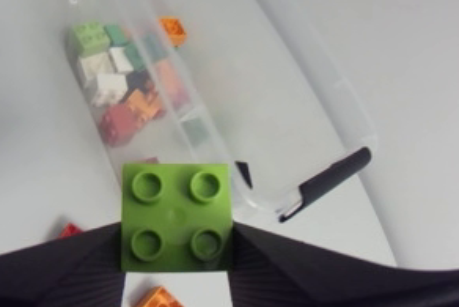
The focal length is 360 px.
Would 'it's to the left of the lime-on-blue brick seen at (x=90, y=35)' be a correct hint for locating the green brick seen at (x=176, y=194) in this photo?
no

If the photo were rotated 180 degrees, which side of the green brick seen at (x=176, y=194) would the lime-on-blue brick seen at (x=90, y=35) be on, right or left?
right

